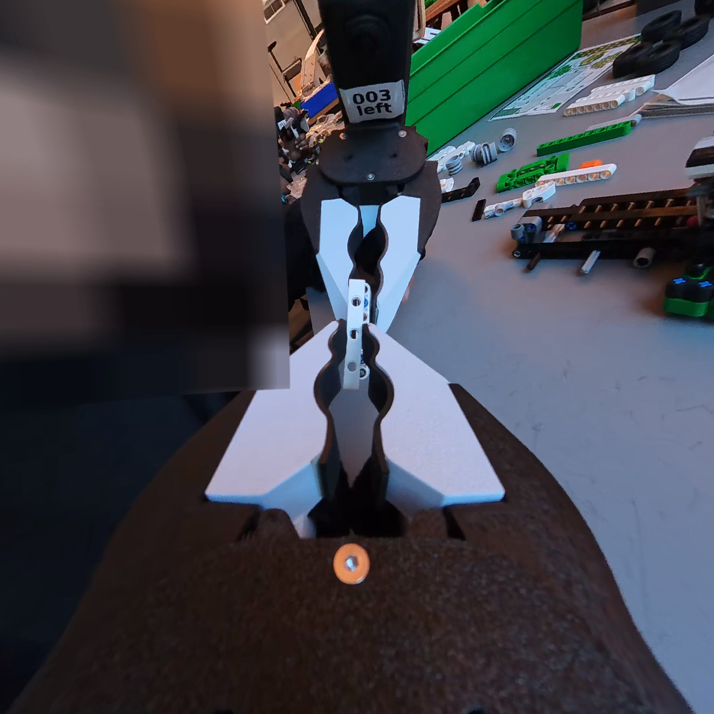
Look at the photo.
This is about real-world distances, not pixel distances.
**Question:** So how far is point 602,112 from point 595,454?
**Answer:** 35 cm

**Question:** Which object has the greater depth, point 595,454 or point 58,582?
**Answer:** point 58,582

**Question:** Work out whether point 630,527 or point 669,144 is the more distant one.
**Answer:** point 669,144

**Question:** Distance between point 58,582 and point 650,9 please
**Answer:** 82 cm

**Question:** Find the difference in distance from the camera, point 650,9 versus point 602,112.
**Answer:** 8 cm

**Question:** I'm checking: point 177,459 further than 4 cm from the camera? True or false?
**Answer:** true

